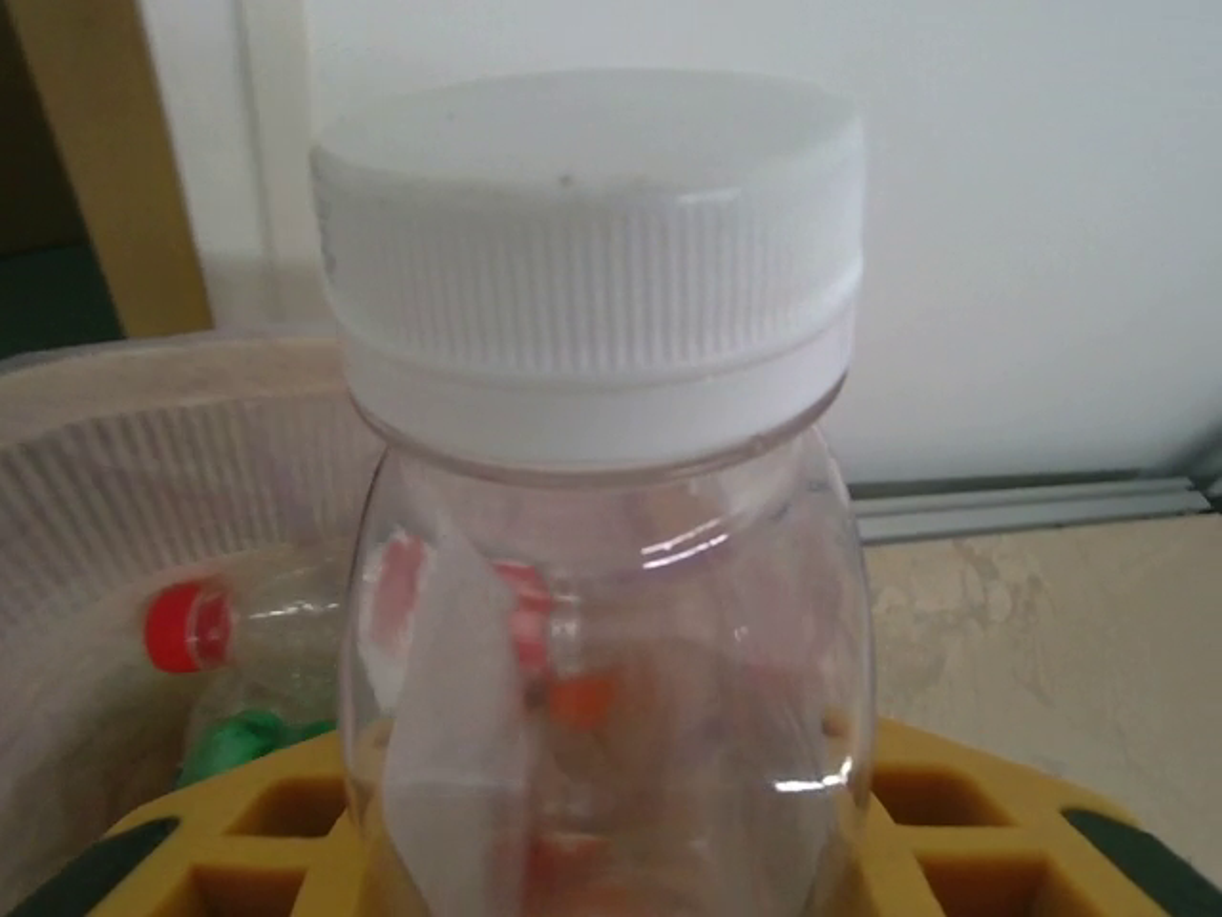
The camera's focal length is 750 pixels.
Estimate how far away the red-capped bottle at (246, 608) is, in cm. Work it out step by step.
Actual size ≈ 4.2 cm
Opposite edges: (245, 562), (248, 669)
Apparent size = √((248 - 245)² + (669 - 562)²) = 107 px
Depth = focal length × actual size / apparent size = 750 × 4.2 / 107 = 29.4 cm
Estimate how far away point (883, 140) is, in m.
0.43
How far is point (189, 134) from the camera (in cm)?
35.1
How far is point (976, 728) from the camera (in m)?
0.54
